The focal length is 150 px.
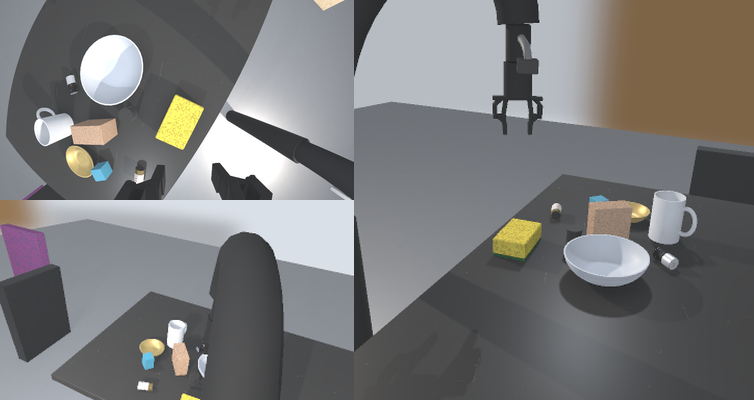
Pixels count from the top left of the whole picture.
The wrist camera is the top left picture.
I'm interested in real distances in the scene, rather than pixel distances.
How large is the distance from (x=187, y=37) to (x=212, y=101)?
17.3 centimetres

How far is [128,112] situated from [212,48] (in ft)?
0.83

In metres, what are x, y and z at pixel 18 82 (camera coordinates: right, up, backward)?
(-0.632, 0.070, -0.367)

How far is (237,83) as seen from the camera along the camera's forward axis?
1091mm

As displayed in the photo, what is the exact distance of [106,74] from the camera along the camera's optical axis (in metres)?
0.36

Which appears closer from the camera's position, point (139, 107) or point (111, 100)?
point (111, 100)

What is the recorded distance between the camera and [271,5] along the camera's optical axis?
3.420 ft

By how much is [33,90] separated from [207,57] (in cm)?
58.9

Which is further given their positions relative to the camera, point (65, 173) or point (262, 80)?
point (262, 80)

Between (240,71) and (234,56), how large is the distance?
0.04 m

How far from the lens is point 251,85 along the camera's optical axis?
1.09 meters

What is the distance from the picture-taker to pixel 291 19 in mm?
1049

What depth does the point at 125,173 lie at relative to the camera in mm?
384

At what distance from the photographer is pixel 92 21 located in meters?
0.36

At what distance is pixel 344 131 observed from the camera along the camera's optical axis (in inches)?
44.24

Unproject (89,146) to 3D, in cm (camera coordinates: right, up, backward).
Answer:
(-25.5, -13.4, -37.9)

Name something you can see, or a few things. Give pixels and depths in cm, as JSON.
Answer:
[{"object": "bowl", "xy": [111, 69], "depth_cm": 36.2}, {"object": "sponge", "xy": [179, 121], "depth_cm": 33.3}, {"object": "battery", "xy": [139, 174], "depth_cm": 35.7}, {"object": "block", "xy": [101, 171], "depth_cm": 33.3}, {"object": "box", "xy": [94, 131], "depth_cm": 28.8}, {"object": "mug", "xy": [54, 126], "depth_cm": 29.2}]
